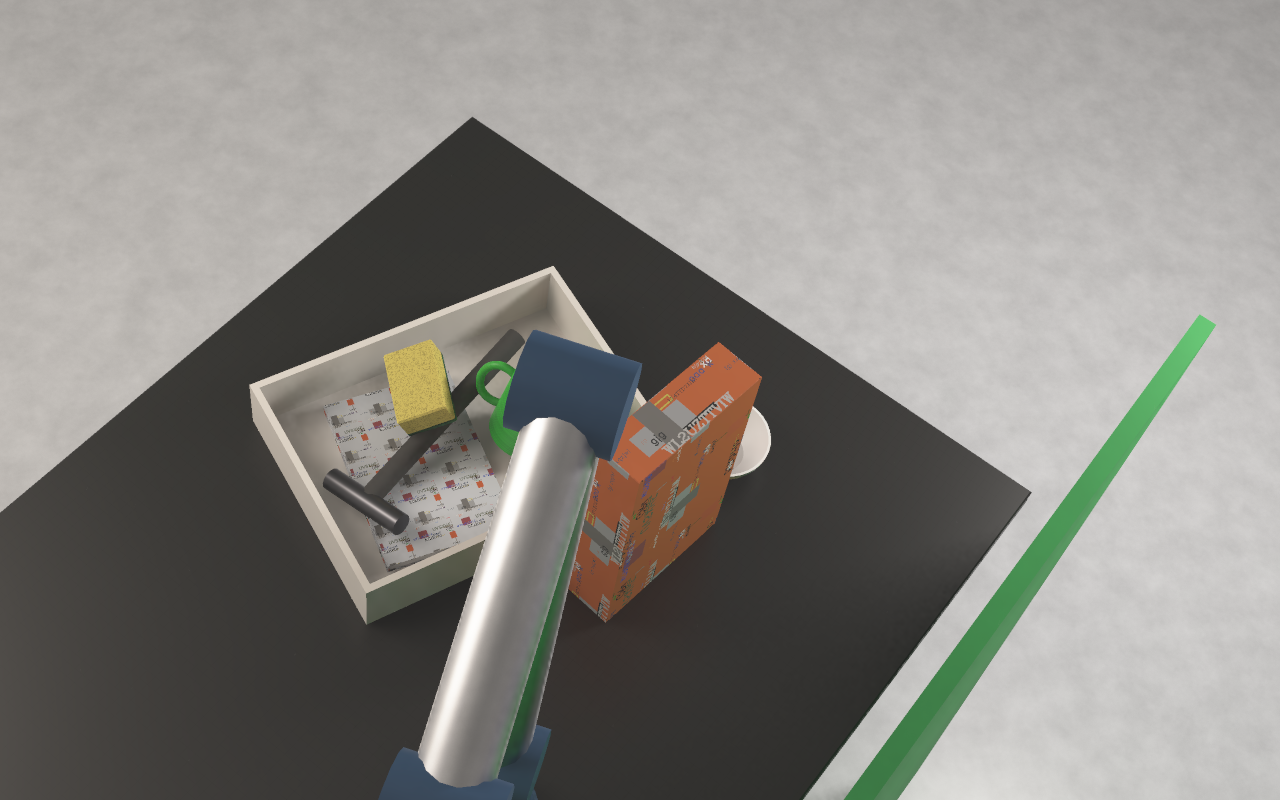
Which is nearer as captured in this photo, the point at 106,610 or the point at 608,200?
the point at 106,610

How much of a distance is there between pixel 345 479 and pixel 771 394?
54.0 cm

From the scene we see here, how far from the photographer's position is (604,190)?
3.421 metres

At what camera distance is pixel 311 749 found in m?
1.875

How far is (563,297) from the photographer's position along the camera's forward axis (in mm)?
2164

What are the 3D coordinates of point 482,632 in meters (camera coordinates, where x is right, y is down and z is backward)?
(-0.114, 0.168, -1.281)

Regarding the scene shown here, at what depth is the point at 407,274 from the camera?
7.334 ft

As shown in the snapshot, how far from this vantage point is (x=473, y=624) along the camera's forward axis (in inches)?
50.62

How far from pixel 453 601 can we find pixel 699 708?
300 mm

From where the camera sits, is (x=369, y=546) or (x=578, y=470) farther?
(x=369, y=546)

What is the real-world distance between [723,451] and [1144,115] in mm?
2153

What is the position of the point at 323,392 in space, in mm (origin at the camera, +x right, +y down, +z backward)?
(-376, -9, -2107)

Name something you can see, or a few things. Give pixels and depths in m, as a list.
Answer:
- sponge (420, 388): 2.022 m
- box (663, 480): 1.804 m

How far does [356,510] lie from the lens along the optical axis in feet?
6.681

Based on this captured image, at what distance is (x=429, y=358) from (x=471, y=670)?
2.648 ft

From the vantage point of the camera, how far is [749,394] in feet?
6.046

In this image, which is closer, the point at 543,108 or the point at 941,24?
the point at 543,108

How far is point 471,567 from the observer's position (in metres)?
1.992
